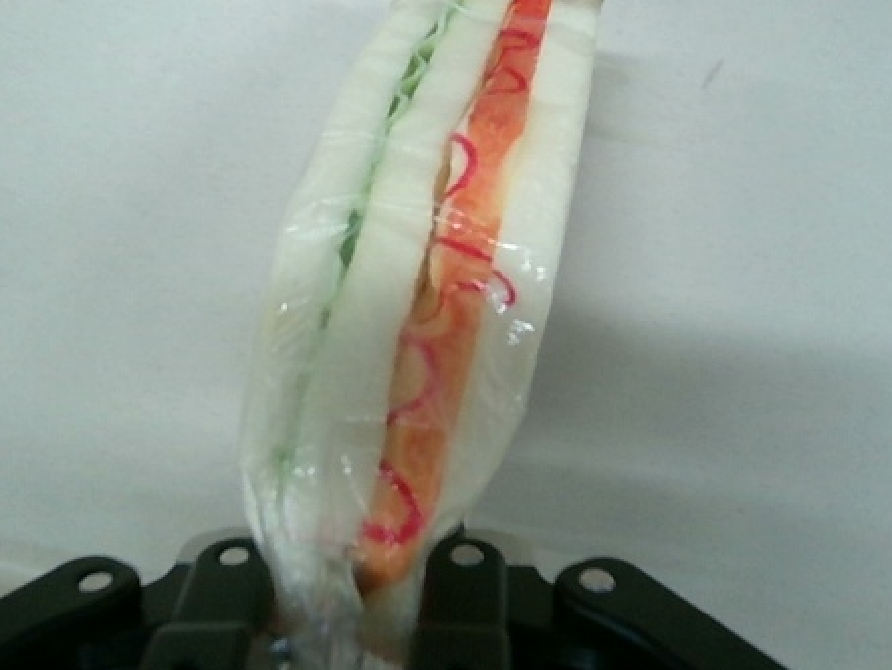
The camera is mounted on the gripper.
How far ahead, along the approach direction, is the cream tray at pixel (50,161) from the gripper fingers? That'd be 80 mm.
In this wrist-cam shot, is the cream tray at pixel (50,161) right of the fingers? no
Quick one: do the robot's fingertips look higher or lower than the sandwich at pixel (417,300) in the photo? In the photo, the robot's fingertips appear lower than the sandwich at pixel (417,300).
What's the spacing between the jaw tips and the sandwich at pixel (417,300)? It's 61 mm.
